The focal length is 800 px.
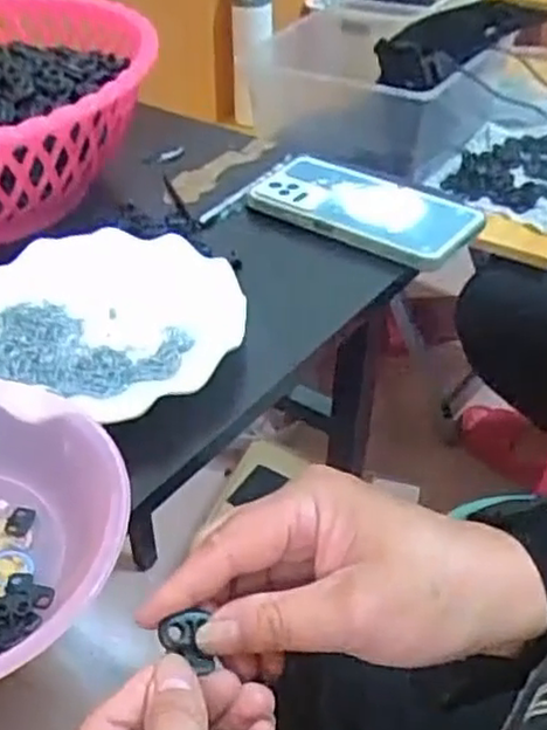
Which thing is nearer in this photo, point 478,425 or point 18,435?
point 18,435

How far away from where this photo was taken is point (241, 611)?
0.28 m

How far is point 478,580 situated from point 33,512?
22.6 centimetres

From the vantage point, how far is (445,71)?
3.609 feet

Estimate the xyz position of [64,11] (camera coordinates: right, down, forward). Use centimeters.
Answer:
(-17.3, -28.5, 68.6)

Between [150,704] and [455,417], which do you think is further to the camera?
[455,417]

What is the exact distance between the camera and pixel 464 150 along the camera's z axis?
1.19 meters

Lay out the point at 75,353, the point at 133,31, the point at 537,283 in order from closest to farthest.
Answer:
the point at 75,353
the point at 133,31
the point at 537,283

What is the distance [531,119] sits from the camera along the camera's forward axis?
1.21 metres

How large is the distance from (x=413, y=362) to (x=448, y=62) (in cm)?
52.1

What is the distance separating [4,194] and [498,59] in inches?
31.99

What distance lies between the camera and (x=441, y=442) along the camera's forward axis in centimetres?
141.9

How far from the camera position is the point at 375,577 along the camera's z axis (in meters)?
0.27

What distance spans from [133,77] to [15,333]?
0.20 meters

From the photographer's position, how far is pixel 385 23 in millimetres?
1305

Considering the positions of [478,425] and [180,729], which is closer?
[180,729]

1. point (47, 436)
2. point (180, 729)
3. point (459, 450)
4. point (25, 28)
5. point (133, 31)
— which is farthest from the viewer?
point (459, 450)

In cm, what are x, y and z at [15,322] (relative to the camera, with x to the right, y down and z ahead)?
(-16.4, -2.7, 50.3)

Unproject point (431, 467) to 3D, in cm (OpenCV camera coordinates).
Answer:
(27.2, 18.0, 140.1)

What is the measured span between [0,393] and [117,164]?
322 mm

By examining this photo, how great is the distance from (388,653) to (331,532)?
0.150 feet

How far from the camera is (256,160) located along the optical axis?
694 mm

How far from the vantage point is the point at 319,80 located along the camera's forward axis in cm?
107.8
